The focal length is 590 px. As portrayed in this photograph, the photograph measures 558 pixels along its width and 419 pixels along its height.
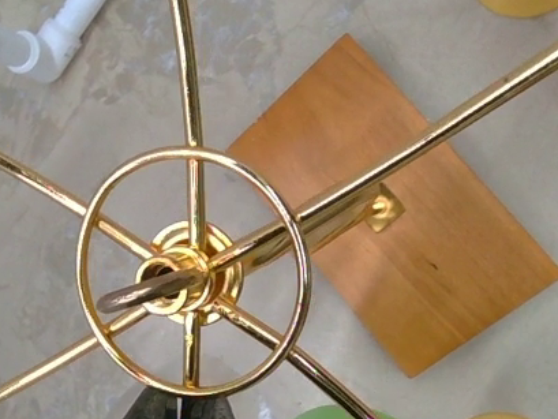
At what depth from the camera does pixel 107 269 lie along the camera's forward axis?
1.576 feet

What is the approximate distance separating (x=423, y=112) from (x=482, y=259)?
0.354 ft

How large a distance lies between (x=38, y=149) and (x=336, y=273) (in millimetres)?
272

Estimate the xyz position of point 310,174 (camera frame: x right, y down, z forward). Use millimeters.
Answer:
(20, -24, 425)

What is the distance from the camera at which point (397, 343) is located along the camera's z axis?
418 mm

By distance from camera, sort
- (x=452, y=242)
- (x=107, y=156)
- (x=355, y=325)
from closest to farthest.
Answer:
(x=452, y=242), (x=355, y=325), (x=107, y=156)

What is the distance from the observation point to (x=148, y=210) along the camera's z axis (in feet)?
1.542

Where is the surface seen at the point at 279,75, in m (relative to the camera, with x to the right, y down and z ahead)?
(-0.002, -0.097, 0.445)

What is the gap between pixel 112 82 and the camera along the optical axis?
47.2 cm

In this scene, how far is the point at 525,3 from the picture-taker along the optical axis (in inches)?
16.13

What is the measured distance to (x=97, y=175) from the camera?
0.479m

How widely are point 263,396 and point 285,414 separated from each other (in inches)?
0.85

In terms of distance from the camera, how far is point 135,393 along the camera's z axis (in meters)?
0.480

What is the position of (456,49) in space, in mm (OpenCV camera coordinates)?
(117, -106, 420)

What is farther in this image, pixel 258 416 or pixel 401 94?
pixel 258 416

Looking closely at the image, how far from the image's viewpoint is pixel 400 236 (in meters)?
0.414

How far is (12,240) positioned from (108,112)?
0.477 feet

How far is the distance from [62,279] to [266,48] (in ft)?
0.837

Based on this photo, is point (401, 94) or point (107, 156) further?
point (107, 156)

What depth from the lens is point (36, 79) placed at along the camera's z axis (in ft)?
1.595

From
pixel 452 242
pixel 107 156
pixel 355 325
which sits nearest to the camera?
pixel 452 242

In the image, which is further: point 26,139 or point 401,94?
point 26,139

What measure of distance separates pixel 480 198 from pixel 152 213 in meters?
0.243
